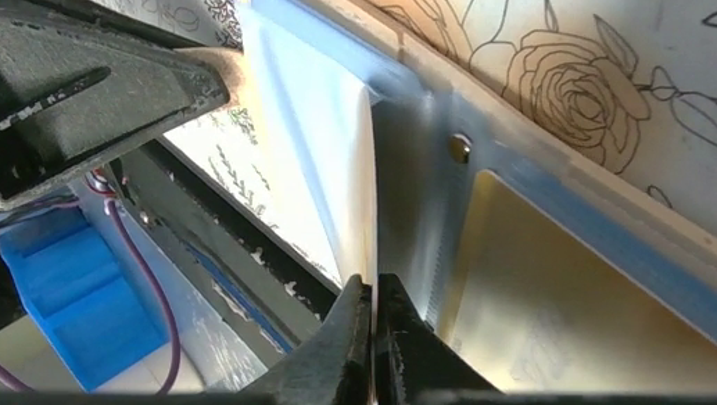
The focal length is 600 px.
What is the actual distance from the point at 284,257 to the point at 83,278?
59.8 cm

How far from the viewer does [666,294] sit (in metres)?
0.095

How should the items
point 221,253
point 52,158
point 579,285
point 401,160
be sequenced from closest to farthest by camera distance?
point 579,285 → point 401,160 → point 52,158 → point 221,253

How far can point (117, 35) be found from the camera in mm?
181

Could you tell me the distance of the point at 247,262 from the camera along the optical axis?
30.3 centimetres

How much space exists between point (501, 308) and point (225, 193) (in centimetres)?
17.6

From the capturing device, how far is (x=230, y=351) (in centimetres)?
46.4

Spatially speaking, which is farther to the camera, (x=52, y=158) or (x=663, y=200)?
(x=52, y=158)

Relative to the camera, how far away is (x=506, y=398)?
0.111ft

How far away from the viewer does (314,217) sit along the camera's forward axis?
0.650 ft

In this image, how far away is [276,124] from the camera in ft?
0.588

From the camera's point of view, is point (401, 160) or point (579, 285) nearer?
point (579, 285)

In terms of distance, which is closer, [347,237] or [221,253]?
[347,237]

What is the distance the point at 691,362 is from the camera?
0.319 feet

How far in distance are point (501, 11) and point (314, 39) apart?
5.1 centimetres

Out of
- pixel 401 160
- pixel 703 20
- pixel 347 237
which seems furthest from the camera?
pixel 347 237

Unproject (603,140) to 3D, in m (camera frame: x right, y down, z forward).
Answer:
(0.040, -0.010, 0.096)

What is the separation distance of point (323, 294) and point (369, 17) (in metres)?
0.151

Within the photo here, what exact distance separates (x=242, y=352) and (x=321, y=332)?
1.117 feet

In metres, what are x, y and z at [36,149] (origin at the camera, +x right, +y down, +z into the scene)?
(-0.105, -0.017, 0.198)

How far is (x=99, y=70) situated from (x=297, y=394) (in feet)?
0.472

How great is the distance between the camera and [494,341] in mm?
141

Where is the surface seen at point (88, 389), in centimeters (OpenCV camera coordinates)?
(-34.4, 23.8, 76.9)
